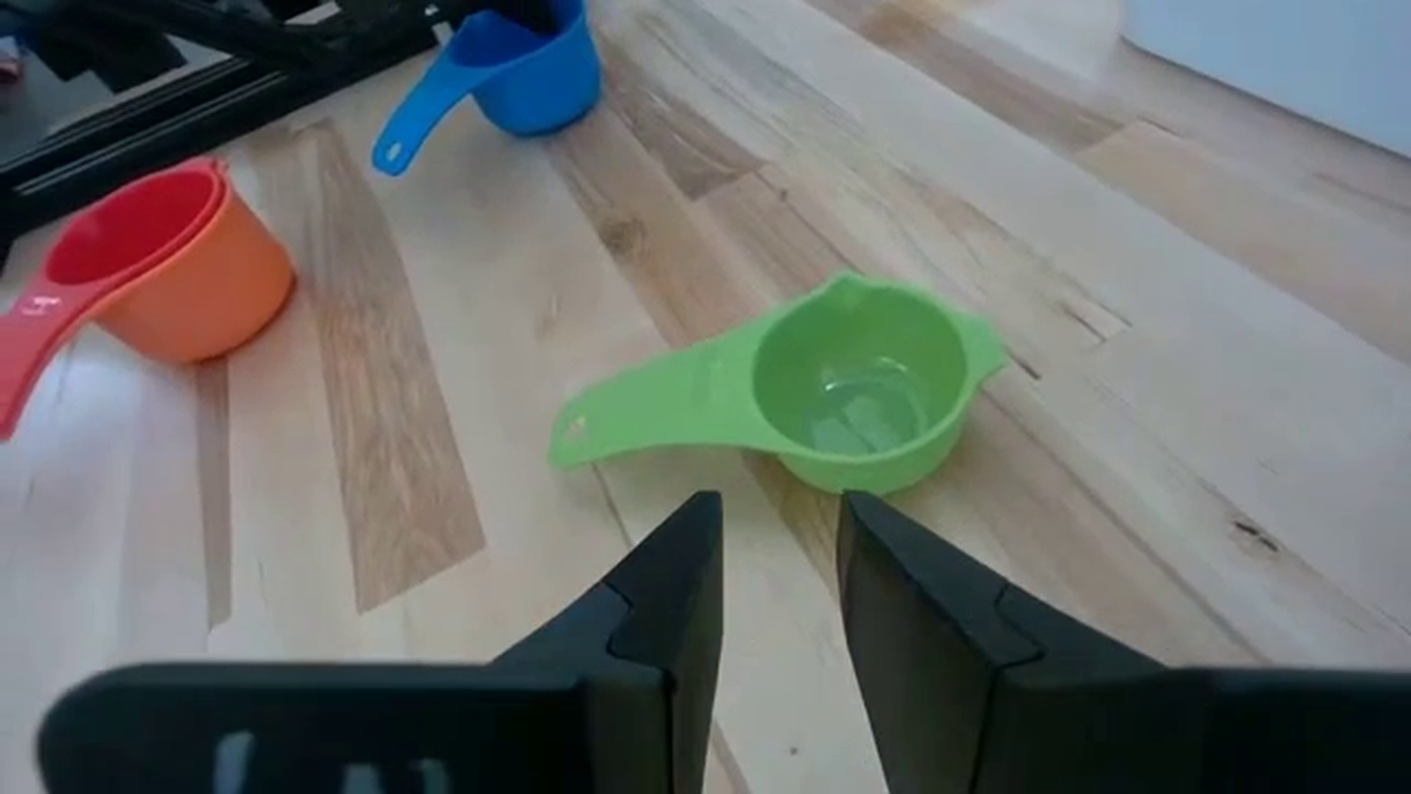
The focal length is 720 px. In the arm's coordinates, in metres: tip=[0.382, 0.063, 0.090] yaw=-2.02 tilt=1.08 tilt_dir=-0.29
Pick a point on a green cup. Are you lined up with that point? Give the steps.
Green cup: at (834, 384)
Going straight down, the gripper lands at: (865, 713)
Gap right in the image ~ 0.004 m
Gap up in the image ~ 0.100 m
Image right, in the arm's axes = (cos(yaw), sin(yaw)) = (cos(-2.02), sin(-2.02)) = (-0.434, -0.901)
Image up, in the arm's axes = (-sin(yaw), cos(yaw)) = (0.901, -0.434)
Move = gap right * image right + gap up * image up = 0.004 * (-0.434, -0.901) + 0.100 * (0.901, -0.434) = (0.088, -0.047) m
Target = tip + move = (0.382, 0.063) + (0.088, -0.047) = (0.470, 0.016) m
Distance to move = sqrt(0.088**2 + (-0.047)**2) = 0.100 m
Lined up (within 0.02 m)? 0.100 >= 0.02, so no
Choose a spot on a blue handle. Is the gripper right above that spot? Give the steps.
Blue handle: at (448, 80)
Going straight down, the gripper lands at: (865, 713)
Gap right in the image ~ -0.159 m
Gap up in the image ~ 0.296 m
Image right, in the arm's axes = (cos(yaw), sin(yaw)) = (cos(-2.02), sin(-2.02)) = (-0.434, -0.901)
Image up, in the arm's axes = (-sin(yaw), cos(yaw)) = (0.901, -0.434)
Move = gap right * image right + gap up * image up = -0.159 * (-0.434, -0.901) + 0.296 * (0.901, -0.434) = (0.336, 0.015) m
Target = tip + move = (0.382, 0.063) + (0.336, 0.015) = (0.718, 0.078) m
Distance to move = sqrt(0.336**2 + 0.015**2) = 0.336 m
Lined up (within 0.02 m)? 0.336 >= 0.02, so no
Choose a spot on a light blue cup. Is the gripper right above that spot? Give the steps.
Light blue cup: at (532, 73)
Going straight down, the gripper lands at: (865, 713)
Gap right in the image ~ -0.120 m
Gap up in the image ~ 0.301 m
Image right, in the arm's axes = (cos(yaw), sin(yaw)) = (cos(-2.02), sin(-2.02)) = (-0.434, -0.901)
Image up, in the arm's axes = (-sin(yaw), cos(yaw)) = (0.901, -0.434)
Move = gap right * image right + gap up * image up = -0.120 * (-0.434, -0.901) + 0.301 * (0.901, -0.434) = (0.323, -0.023) m
Target = tip + move = (0.382, 0.063) + (0.323, -0.023) = (0.705, 0.040) m
Distance to move = sqrt(0.323**2 + (-0.023)**2) = 0.324 m
Lined up (within 0.02 m)? 0.324 >= 0.02, so no
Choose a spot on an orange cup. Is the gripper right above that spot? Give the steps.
Orange cup: at (168, 267)
Going straight down, the gripper lands at: (865, 713)
Gap right in the image ~ -0.252 m
Gap up in the image ~ 0.173 m
Image right, in the arm's axes = (cos(yaw), sin(yaw)) = (cos(-2.02), sin(-2.02)) = (-0.434, -0.901)
Image up, in the arm's axes = (-sin(yaw), cos(yaw)) = (0.901, -0.434)
Move = gap right * image right + gap up * image up = -0.252 * (-0.434, -0.901) + 0.173 * (0.901, -0.434) = (0.265, 0.152) m
Target = tip + move = (0.382, 0.063) + (0.265, 0.152) = (0.647, 0.215) m
Distance to move = sqrt(0.265**2 + 0.152**2) = 0.305 m
Lined up (within 0.02 m)? 0.305 >= 0.02, so no
